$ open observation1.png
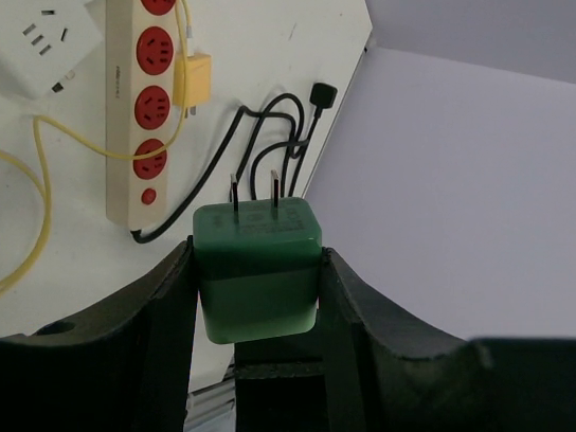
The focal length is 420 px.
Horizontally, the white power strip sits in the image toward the left.
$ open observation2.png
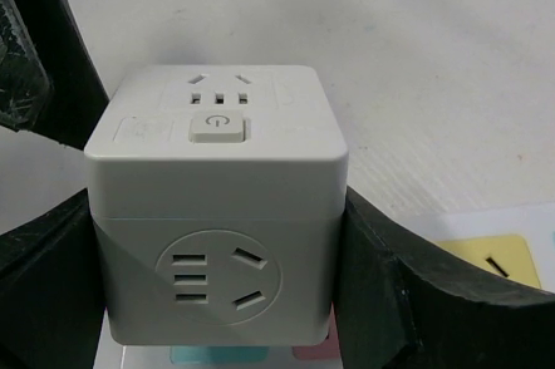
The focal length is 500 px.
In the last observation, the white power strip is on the right.
